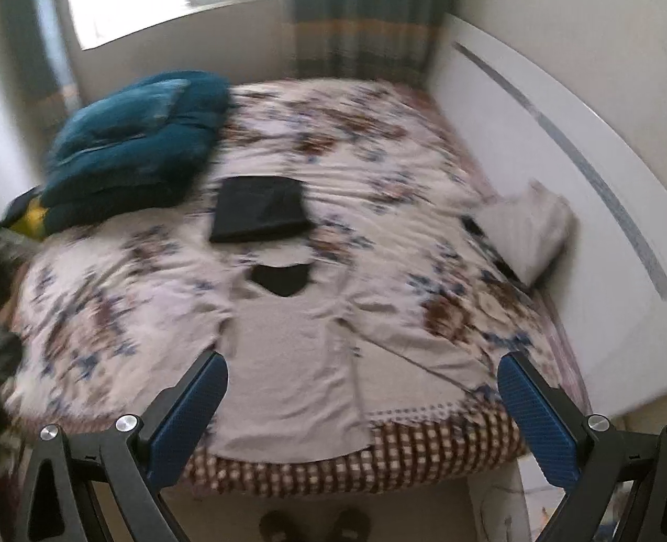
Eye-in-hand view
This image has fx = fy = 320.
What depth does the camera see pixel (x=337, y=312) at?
0.741 m
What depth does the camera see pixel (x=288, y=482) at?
0.532 m
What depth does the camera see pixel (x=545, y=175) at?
0.806 m
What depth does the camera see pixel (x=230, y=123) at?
1.191 m
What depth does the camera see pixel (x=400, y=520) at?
0.830 m
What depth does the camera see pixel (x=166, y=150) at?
0.850 m
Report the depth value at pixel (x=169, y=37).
1.286 m
